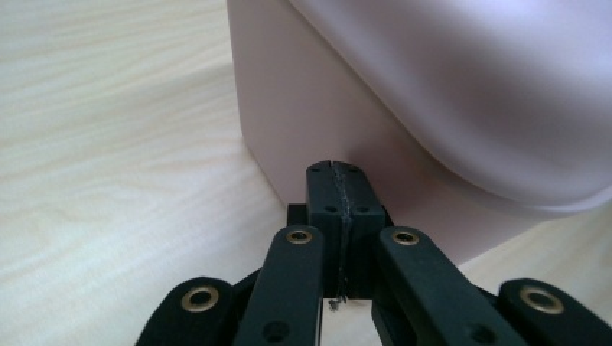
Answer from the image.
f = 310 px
Where along the depth axis is point (214, 247), counting from the camera?

17.7 centimeters.

Relative to the camera, is point (355, 118) farther off than point (113, 258)? (Y/N)

N.

What's the camera's distance to point (227, 166)?

20.8 centimeters.

